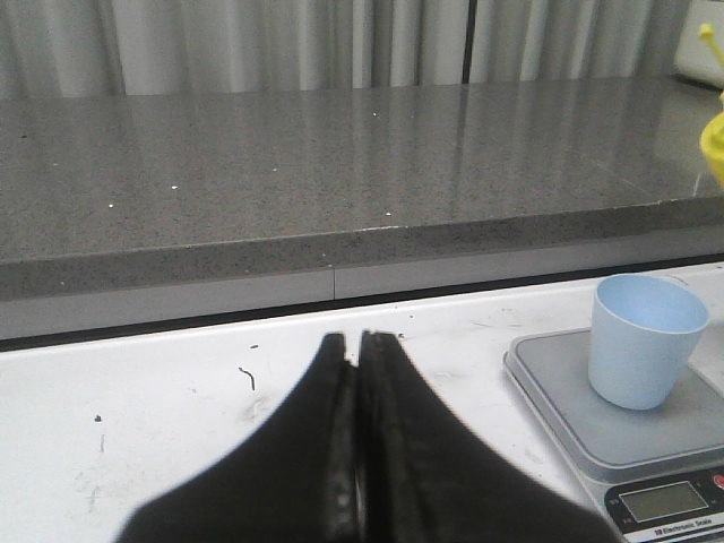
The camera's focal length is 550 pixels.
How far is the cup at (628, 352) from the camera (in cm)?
41.9
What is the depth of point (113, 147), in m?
0.786
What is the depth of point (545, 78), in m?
1.239
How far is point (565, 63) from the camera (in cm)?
123.8
